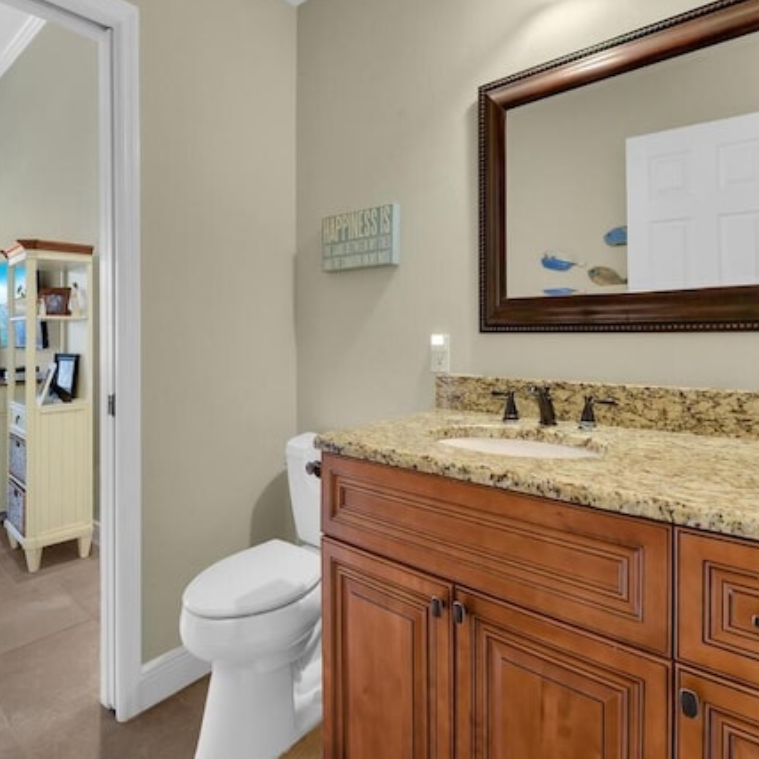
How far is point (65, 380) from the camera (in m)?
3.02
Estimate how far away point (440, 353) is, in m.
1.80
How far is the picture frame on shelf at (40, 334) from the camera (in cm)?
341.3
